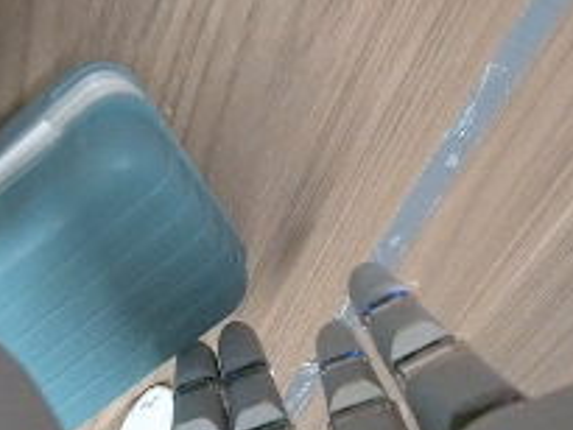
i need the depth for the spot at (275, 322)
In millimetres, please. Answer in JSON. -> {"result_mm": 276}
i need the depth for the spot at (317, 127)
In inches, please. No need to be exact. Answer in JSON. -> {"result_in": 9}
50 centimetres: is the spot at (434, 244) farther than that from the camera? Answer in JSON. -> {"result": false}
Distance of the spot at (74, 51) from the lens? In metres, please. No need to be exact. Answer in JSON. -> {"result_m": 0.17}
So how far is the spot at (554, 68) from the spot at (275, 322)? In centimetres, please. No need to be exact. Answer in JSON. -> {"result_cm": 14}
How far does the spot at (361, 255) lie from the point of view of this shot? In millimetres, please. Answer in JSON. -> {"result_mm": 277}
